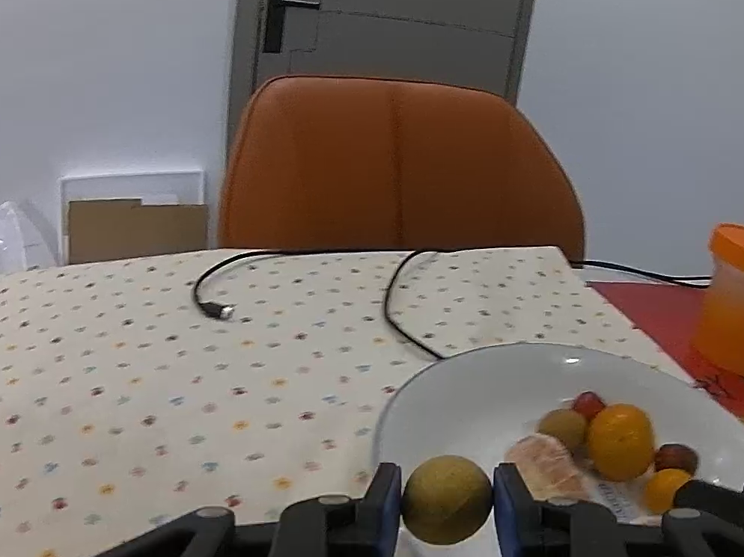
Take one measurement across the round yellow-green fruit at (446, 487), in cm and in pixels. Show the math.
True size ≈ 2.3 cm
Opposite edges: (446, 455), (446, 544)
Apparent size = 544 - 455 = 89 px
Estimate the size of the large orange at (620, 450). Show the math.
True size ≈ 3.9 cm
Opposite edges: (620, 404), (620, 481)
Apparent size = 481 - 404 = 77 px
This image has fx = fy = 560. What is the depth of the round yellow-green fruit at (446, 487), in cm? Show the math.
Depth = focal length × true size / apparent size = 560 × 2.3 / 89 = 14.5 cm
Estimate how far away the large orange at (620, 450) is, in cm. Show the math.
Depth = focal length × true size / apparent size = 560 × 3.9 / 77 = 28.4 cm
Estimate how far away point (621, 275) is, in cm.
60.7
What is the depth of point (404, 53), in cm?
148.3
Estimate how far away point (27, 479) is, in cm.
21.1
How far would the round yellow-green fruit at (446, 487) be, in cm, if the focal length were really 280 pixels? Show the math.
Depth = focal length × true size / apparent size = 280 × 2.3 / 89 = 7.2 cm
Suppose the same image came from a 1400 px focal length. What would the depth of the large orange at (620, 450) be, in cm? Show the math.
Depth = focal length × true size / apparent size = 1400 × 3.9 / 77 = 70.9 cm
